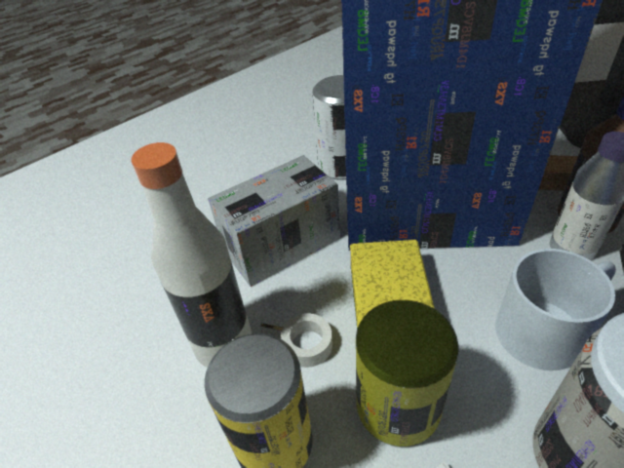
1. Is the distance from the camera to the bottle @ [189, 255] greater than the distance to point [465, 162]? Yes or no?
no
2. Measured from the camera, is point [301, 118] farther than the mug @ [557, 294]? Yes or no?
yes
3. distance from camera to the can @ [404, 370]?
about 0.329 m
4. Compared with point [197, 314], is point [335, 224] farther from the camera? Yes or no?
yes
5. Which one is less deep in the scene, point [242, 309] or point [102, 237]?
point [242, 309]
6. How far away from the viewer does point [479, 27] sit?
about 0.375 m
